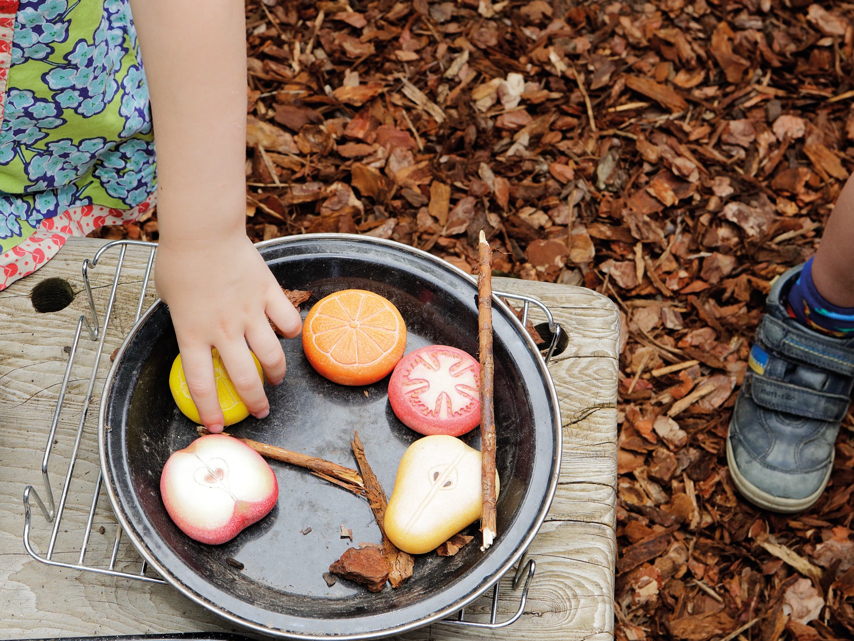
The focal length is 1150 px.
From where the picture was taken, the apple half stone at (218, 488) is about 26 in away.
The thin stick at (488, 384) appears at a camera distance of 27 in.
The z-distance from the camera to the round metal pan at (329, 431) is 28 in.
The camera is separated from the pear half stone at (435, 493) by 26 in.
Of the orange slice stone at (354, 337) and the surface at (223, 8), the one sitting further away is the orange slice stone at (354, 337).
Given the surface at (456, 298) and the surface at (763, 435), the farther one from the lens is the surface at (763, 435).
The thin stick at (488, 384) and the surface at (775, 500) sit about 16 in from each other.
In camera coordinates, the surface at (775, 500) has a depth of 37 in.
